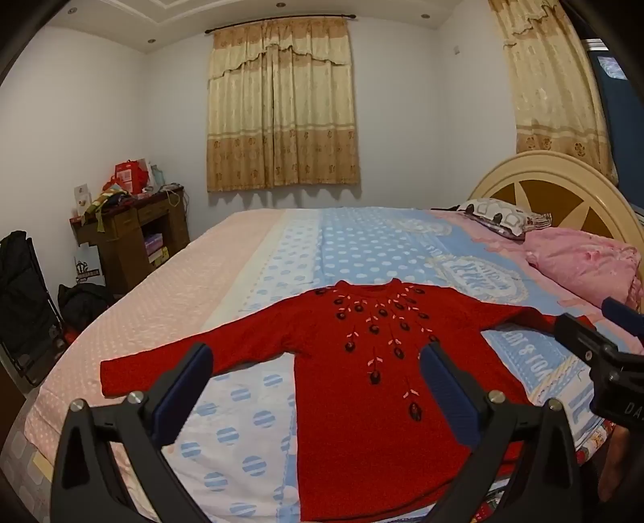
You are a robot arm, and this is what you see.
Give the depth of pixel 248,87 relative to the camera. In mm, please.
1787 mm from the camera.
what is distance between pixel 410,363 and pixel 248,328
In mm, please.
My estimate is 304 mm.
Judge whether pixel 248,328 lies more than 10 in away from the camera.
yes
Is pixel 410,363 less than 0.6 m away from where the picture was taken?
yes
